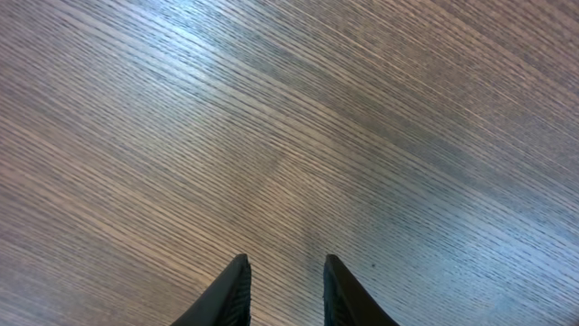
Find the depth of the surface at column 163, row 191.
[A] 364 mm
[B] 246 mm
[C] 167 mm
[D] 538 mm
[C]
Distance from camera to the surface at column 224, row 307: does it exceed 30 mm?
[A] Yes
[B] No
[A]
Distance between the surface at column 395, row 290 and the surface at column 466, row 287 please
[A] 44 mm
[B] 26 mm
[A]
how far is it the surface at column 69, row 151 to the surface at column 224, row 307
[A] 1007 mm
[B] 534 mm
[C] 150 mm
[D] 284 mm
[C]
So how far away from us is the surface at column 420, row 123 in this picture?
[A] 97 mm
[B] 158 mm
[B]
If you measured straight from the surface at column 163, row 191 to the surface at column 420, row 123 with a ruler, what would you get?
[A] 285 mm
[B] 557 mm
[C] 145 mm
[C]
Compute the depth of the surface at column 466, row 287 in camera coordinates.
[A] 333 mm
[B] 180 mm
[B]
